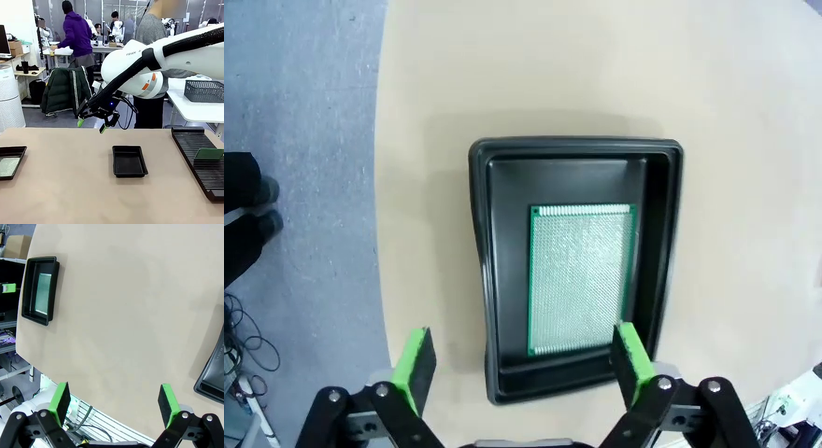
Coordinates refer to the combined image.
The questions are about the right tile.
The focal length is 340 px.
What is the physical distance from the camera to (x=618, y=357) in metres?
0.12

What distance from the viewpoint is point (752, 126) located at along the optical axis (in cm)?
25.3

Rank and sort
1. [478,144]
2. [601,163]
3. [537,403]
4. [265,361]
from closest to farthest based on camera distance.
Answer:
1. [478,144]
2. [601,163]
3. [537,403]
4. [265,361]

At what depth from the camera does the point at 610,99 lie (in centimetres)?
21.6

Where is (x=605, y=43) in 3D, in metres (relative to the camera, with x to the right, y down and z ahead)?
(0.057, -0.128, 0.204)

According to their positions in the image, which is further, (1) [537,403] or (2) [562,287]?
(1) [537,403]

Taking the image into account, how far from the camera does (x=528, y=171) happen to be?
8.32 inches

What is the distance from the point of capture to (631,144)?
7.59 inches

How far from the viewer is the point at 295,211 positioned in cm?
92.6

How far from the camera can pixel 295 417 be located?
1.12m

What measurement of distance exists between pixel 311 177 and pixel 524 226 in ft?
3.20

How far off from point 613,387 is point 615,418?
51 mm

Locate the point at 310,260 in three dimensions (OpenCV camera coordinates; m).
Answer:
(-0.718, 0.108, 0.981)

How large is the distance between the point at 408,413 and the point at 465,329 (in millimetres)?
151

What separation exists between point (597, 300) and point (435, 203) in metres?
0.14

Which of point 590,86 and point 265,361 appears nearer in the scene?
point 590,86

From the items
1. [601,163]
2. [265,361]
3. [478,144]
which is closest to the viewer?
[478,144]

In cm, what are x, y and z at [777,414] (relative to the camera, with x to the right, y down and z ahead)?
(72.7, 53.2, 65.3)

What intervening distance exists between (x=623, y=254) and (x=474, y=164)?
137mm

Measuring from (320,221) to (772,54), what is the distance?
1164mm

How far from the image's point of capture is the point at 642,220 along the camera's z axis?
0.787 feet

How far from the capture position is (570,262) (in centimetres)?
24.0

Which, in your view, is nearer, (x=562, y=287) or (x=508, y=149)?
(x=508, y=149)
